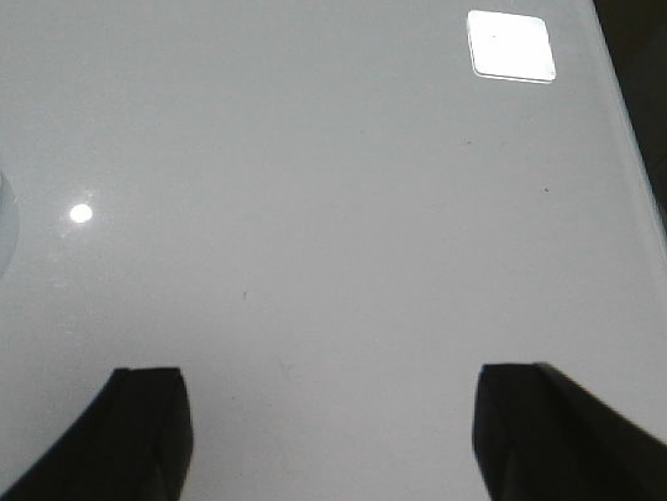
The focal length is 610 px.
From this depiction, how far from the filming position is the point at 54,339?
407 mm

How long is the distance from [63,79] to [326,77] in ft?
0.743

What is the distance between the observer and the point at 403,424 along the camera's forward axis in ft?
1.375

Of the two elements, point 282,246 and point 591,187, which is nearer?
point 282,246

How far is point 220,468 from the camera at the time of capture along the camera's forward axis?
386mm

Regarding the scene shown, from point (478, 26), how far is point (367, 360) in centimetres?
37.8

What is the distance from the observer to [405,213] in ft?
1.644

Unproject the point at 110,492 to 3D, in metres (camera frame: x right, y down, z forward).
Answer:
(-0.029, 0.032, 0.080)

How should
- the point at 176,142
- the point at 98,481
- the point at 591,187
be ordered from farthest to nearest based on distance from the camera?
1. the point at 591,187
2. the point at 176,142
3. the point at 98,481

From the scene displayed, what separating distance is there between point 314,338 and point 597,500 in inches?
14.23

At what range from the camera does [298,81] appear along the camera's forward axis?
0.550m

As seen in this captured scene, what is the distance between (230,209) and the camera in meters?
0.476

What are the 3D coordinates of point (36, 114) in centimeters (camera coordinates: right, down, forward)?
(-24.0, -11.0, 48.8)

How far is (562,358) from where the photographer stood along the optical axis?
463 mm

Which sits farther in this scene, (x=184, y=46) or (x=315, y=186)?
(x=184, y=46)

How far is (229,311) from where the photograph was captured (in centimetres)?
43.6

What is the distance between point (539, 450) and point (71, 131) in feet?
1.570

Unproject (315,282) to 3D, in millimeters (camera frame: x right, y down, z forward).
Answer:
(-14, 24, 458)

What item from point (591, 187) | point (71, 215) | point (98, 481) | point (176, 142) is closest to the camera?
point (98, 481)

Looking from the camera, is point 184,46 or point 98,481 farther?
point 184,46

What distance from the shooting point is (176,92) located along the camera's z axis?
521 millimetres

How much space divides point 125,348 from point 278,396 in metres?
0.109

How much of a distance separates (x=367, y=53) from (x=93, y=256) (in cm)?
31.5
